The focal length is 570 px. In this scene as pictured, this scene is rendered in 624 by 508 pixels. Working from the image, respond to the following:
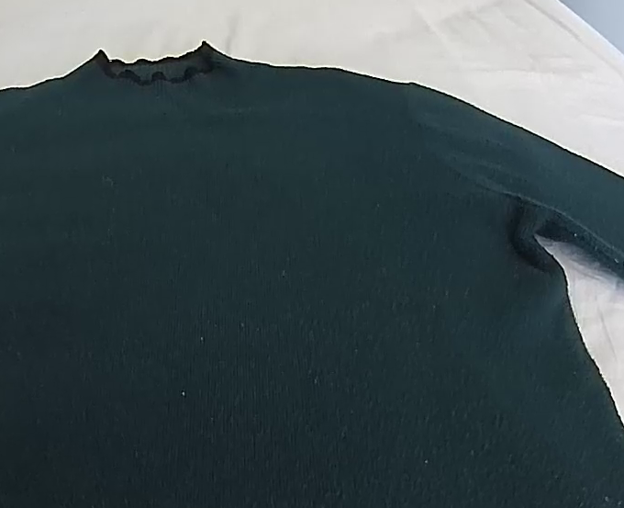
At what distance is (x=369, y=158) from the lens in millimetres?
356

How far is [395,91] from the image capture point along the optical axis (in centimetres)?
43.2

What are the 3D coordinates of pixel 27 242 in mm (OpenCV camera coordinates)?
(-155, -11, 287)

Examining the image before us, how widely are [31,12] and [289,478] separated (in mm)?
689

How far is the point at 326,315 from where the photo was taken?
26.2cm

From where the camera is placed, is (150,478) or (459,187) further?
(459,187)

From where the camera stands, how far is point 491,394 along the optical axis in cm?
24.0

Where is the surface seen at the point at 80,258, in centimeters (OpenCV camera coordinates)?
(-12.0, -0.1, 28.0)

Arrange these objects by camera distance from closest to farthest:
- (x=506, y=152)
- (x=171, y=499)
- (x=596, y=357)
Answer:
(x=171, y=499) < (x=596, y=357) < (x=506, y=152)

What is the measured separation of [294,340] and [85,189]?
0.17 meters

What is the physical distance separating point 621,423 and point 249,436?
0.18 m

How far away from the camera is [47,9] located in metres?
0.64

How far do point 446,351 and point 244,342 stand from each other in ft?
0.30

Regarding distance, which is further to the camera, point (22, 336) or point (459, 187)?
point (459, 187)

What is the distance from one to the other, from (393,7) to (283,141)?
427 millimetres

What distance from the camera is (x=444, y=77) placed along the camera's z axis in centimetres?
53.6

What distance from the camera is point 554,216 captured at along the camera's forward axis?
33.1 cm

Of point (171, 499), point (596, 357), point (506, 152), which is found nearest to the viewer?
point (171, 499)

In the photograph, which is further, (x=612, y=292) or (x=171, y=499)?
(x=612, y=292)

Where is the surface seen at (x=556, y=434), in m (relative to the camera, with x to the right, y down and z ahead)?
(0.111, 0.075, 0.228)

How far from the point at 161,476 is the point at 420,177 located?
9.22 inches

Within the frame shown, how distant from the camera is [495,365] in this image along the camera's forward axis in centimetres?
25.2

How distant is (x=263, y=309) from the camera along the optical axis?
26.2cm
